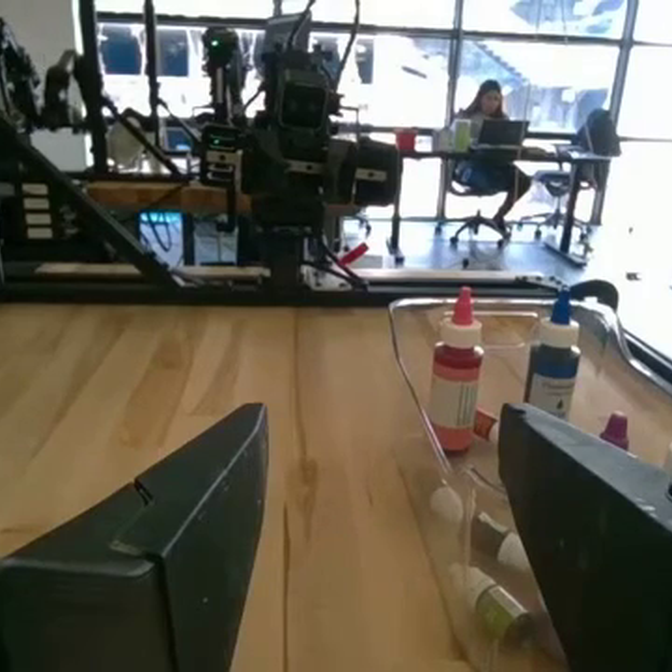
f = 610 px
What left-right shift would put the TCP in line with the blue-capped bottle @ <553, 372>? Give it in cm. right: 14.0 cm
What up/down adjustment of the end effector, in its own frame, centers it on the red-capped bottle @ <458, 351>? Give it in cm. down: 10.2 cm
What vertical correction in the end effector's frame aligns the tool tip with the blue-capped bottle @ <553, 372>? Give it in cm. down: 12.0 cm
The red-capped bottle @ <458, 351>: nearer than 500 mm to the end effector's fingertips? yes
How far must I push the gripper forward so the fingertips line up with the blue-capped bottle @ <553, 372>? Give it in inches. 11.8 in
